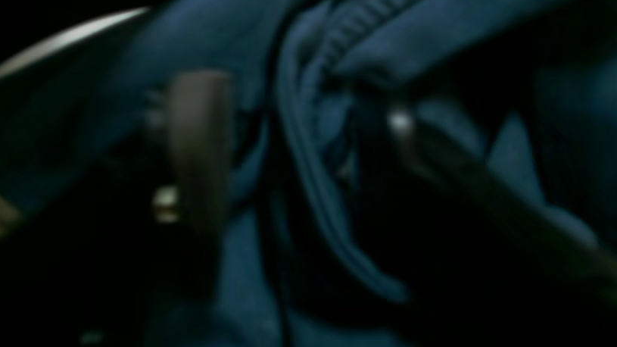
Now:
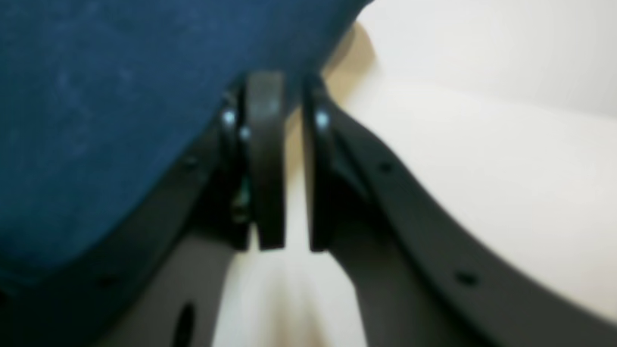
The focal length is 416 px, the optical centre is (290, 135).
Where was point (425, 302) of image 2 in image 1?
on the gripper
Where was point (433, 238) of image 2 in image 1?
on the gripper
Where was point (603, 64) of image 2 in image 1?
out of view
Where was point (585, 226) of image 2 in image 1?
out of view
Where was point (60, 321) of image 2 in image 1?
on the gripper
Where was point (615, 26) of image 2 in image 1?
out of view
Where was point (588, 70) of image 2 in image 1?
out of view
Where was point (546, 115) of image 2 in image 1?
out of view
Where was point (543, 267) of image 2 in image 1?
out of view
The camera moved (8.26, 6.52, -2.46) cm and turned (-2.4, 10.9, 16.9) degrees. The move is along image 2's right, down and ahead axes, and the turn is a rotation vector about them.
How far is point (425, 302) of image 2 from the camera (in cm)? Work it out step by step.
Match in image 1: it moves with the camera, so can't triangulate
Estimated depth ~ 5.8 cm
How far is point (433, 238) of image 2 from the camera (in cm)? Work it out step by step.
Match in image 1: it moves with the camera, so can't triangulate
Estimated depth ~ 6.5 cm
